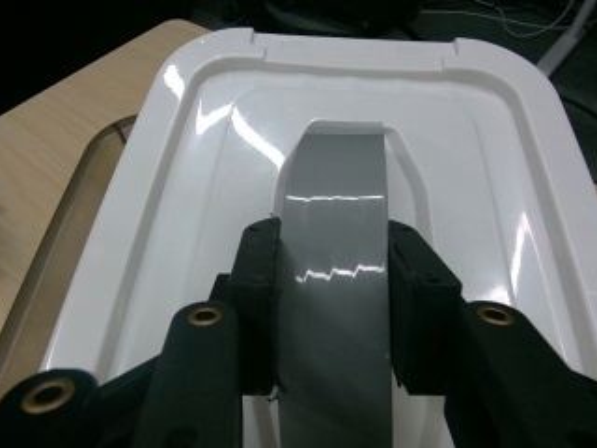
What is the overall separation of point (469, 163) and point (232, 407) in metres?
0.138

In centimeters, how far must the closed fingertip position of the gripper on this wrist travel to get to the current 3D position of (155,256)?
5.3

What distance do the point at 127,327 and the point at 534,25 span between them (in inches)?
84.43

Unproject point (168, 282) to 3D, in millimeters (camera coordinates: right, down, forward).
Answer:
(-38, 17, 119)

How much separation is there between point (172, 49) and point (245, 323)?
57.5cm

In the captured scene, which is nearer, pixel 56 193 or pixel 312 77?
pixel 312 77

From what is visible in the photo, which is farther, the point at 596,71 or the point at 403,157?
the point at 596,71

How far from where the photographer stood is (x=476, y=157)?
15.8 cm

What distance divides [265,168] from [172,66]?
0.072 m

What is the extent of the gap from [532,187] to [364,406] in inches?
4.42

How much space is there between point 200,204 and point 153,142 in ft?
0.112

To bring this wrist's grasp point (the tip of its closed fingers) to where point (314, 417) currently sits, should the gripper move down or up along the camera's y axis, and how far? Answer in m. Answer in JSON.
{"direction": "down", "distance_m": 0.031}

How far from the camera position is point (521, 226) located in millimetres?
137

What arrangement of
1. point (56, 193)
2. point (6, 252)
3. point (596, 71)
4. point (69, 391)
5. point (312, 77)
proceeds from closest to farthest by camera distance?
1. point (69, 391)
2. point (312, 77)
3. point (6, 252)
4. point (56, 193)
5. point (596, 71)

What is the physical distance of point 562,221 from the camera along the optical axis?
0.124m

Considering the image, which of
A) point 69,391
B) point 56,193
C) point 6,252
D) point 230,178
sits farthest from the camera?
point 56,193

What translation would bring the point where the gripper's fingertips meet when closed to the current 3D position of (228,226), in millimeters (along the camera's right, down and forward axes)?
(-29, -6, 20)

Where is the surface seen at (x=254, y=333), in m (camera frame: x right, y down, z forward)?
(-0.008, 0.019, 0.072)

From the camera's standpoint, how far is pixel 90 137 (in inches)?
17.87

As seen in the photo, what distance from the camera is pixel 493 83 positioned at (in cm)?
17.2

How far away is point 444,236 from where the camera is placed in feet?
0.439

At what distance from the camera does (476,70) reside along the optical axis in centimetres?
17.2

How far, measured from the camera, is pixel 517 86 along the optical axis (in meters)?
0.168

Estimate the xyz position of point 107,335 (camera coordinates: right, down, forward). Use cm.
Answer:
(-4.7, 2.7, 9.8)

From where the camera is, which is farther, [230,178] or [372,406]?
[230,178]

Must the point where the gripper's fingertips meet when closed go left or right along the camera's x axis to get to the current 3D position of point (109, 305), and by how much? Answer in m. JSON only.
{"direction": "left", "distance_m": 0.055}

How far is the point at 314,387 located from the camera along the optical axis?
7.8 centimetres
